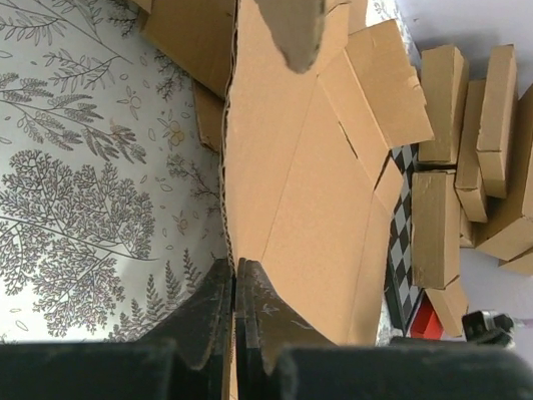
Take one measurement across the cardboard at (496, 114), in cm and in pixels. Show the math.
Actual size ≈ 23.7 cm
Edge pixels: (489, 195), (503, 45)
Size in the image = √((503 - 489)² + (195 - 45)²) = 151 px
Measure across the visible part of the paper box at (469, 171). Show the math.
Actual size ≈ 22.7 cm
Edge pixels: (468, 84), (471, 221)
Size in the image = √((471 - 468)² + (221 - 84)²) = 137 px
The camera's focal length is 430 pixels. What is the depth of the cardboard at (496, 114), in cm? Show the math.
Distance from the camera = focal length · actual size / size in the image = 430 · 23.7 / 151 = 67.5 cm
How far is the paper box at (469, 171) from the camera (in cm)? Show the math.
Distance from the camera = focal length · actual size / size in the image = 430 · 22.7 / 137 = 71.2 cm
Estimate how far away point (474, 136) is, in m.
0.66
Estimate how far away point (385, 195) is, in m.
0.58
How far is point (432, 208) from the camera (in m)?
0.65
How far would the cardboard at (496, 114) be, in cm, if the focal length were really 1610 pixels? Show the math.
Distance from the camera = focal length · actual size / size in the image = 1610 · 23.7 / 151 = 252.7 cm
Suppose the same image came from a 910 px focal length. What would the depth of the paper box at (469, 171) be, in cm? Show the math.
Distance from the camera = focal length · actual size / size in the image = 910 · 22.7 / 137 = 150.8 cm
